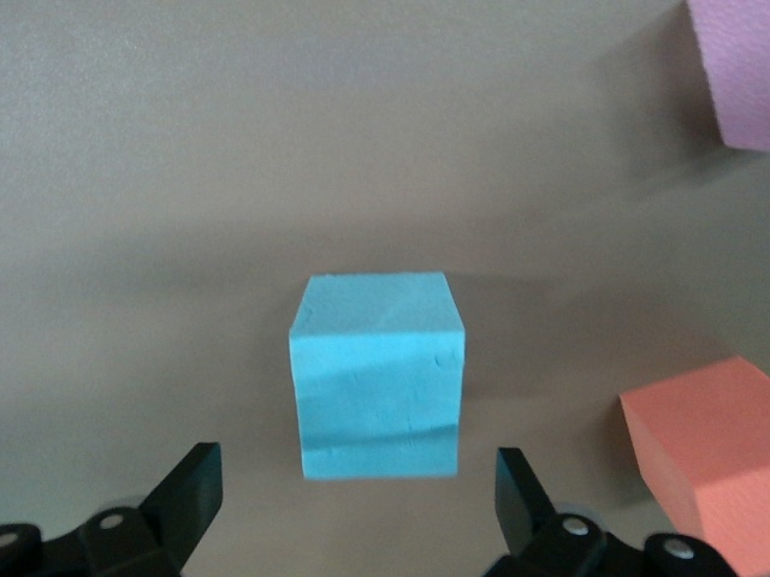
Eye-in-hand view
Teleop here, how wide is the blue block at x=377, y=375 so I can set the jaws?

about 5.5 cm

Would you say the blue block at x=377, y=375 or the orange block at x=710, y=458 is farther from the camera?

the orange block

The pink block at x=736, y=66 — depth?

about 16.2 cm

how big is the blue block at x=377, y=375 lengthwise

about 8.1 cm

